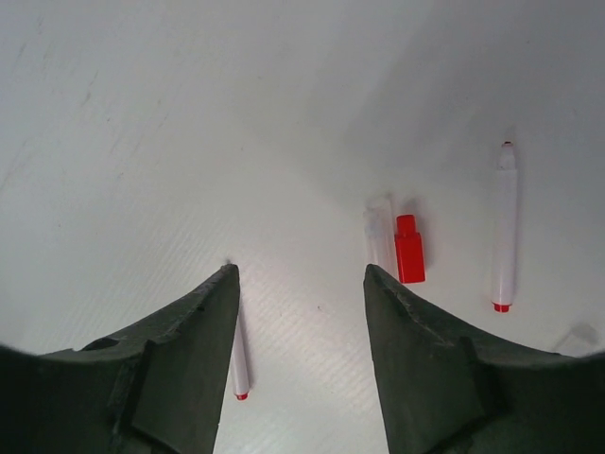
[INFO] the surface at (516, 57) distance to camera (mm): 164
[INFO] direct distance the surface at (216, 198)–the surface at (138, 137) (mm): 57
[INFO] straight-line distance the surface at (586, 83) to the surface at (516, 57) (mm): 32
[INFO] sensor-to-surface at (402, 357) distance (mm): 93
[INFO] distance from camera to the surface at (586, 83) (mm): 161
[INFO] farther target (the surface at (216, 198), the surface at (476, 177)): surface at (216, 198)
[INFO] the surface at (267, 419) camera range (mm): 236
